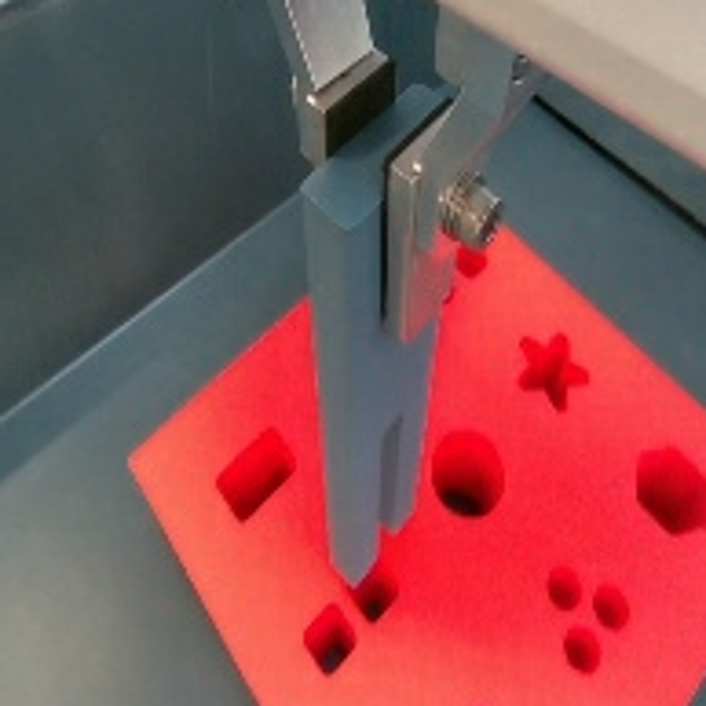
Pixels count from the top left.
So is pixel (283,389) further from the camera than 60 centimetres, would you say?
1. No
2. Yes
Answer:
1.
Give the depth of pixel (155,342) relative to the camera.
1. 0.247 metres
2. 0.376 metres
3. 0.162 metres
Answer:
2.
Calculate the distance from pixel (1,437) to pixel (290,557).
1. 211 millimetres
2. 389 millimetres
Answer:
1.
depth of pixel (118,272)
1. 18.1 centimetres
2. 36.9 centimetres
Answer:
2.
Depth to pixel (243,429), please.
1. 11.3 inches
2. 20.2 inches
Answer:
1.
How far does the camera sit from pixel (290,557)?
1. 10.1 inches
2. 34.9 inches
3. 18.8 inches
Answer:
1.
